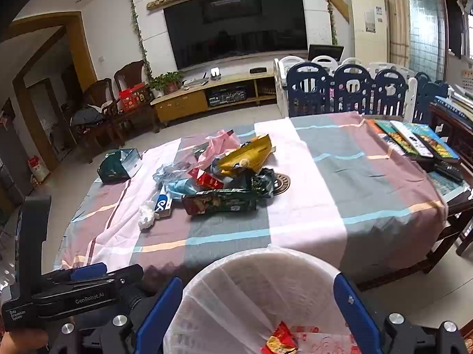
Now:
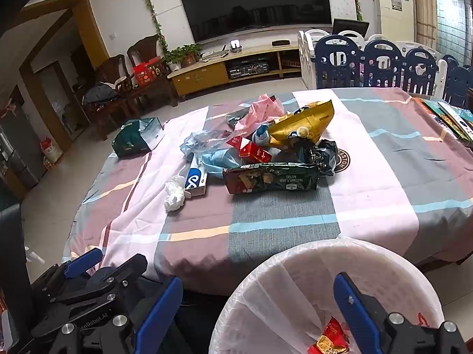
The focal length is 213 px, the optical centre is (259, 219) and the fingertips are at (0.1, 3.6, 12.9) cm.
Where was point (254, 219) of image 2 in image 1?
[205, 234]
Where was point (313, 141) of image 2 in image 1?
[254, 170]
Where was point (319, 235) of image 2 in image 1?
[253, 246]
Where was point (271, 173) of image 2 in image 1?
[219, 197]
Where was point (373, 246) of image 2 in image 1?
[297, 252]
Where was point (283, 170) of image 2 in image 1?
[227, 195]
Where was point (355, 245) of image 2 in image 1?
[281, 252]
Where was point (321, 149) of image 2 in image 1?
[260, 177]
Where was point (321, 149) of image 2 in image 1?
[260, 176]
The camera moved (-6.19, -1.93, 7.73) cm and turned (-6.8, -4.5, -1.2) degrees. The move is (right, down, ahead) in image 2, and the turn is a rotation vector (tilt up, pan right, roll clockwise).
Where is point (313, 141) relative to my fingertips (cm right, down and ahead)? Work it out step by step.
Match in image 1: (254, 170)
Lens distortion: too large to triangulate
Depth ~ 31.8 cm
Right of the camera ~ 8.6 cm
Down from the camera ~ -12.4 cm
Offset = (right, down, depth) - fingertips = (8.6, -12.4, 31.8) - (0.1, 3.6, 12.9) = (8.5, -16.0, 18.9) cm
If I closed now, would that point be between the fingertips? no
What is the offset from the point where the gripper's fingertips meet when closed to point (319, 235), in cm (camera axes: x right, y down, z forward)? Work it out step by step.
Match in image 1: (253, 246)
Lens distortion: small
Without the rotation = (253, 246) rotated by (6.8, 4.5, 1.2) degrees = (269, 221)
Disparity in x = 269 - 319 = -50 px
Pixels from centre = 269 - 259 = 10 px
Depth = (focal length * move right - pixels from centre * move ahead) / disparity = (213 * (-6.19) - 10 * 7.73) / (-50) = (-1318.47 - 77.3) / (-50) = -1395.77 / (-50) = 27.9 cm
Right of the camera ~ 8.0 cm
Down from the camera ~ 2.3 cm
Offset = (right, down, depth) - fingertips = (8.0, 2.3, 27.9) - (0.1, 3.6, 12.9) = (7.9, -1.3, 15.0) cm
If I closed now, would that point be between the fingertips? no
